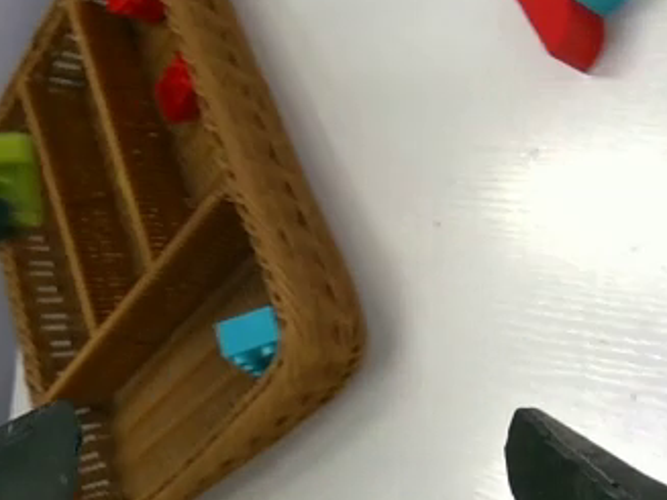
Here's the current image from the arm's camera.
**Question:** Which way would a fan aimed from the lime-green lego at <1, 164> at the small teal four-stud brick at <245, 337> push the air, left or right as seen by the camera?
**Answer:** right

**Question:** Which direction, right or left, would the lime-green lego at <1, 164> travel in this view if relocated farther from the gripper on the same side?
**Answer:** left

